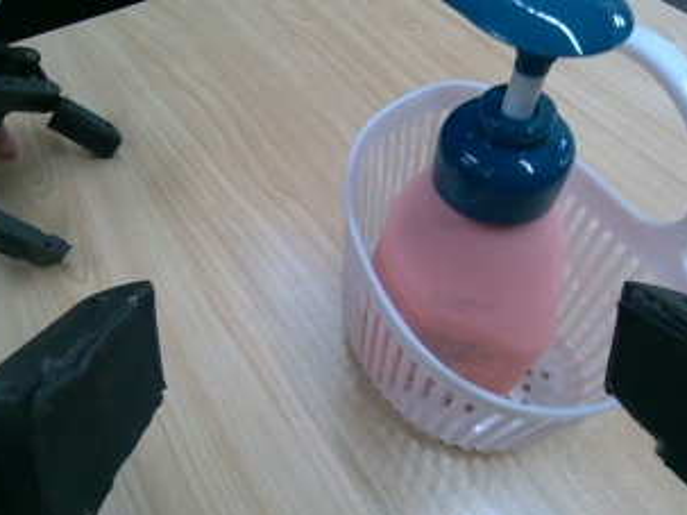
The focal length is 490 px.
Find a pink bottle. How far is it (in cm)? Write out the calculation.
Location: (468, 255)
Endpoints: (386, 225), (563, 248)
Size in pixels = √((563 - 386)² + (248 - 225)²) = 178 px
Physical size ≈ 5.7 cm
Depth = focal length · physical size / size in pixels = 490 · 5.7 / 178 = 15.7 cm
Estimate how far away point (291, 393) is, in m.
0.232
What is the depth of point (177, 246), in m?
0.281
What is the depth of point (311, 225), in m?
0.287
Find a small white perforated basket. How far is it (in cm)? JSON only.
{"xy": [624, 246], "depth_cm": 17.3}
